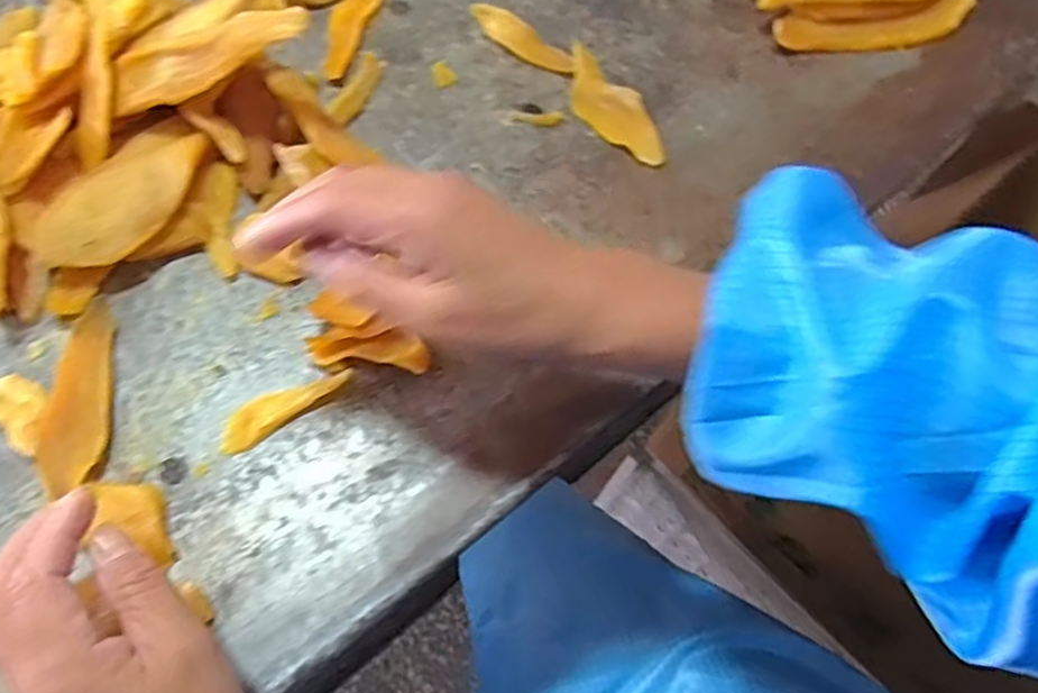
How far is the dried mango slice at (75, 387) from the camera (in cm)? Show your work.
Opposite edges: (101, 299), (60, 497)
Real size ≈ 10.3 cm
Apparent size = √((101 - 60)² + (497 - 299)²) = 202 px
Focal length ≈ 780 px
Distance = focal length × real size / apparent size = 780 × 10.3 / 202 = 39.8 cm
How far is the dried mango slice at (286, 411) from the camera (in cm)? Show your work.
Opposite edges: (220, 449), (348, 369)
Real size ≈ 7.7 cm
Apparent size = √((348 - 220)² + (449 - 369)²) = 151 px
Distance = focal length × real size / apparent size = 780 × 7.7 / 151 = 39.8 cm
